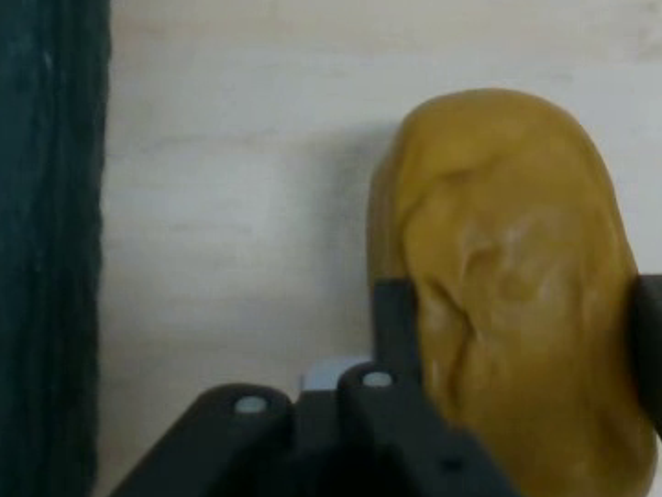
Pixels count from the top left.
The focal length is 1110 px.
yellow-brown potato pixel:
(519, 288)
